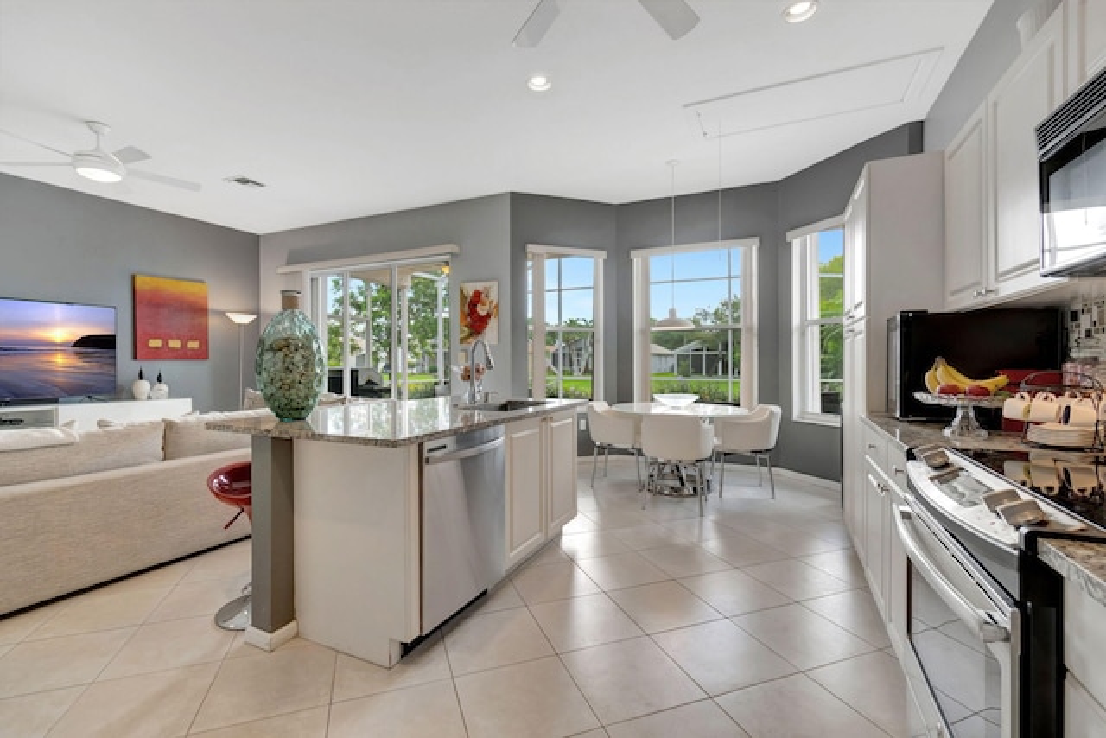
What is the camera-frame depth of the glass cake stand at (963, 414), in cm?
191.6
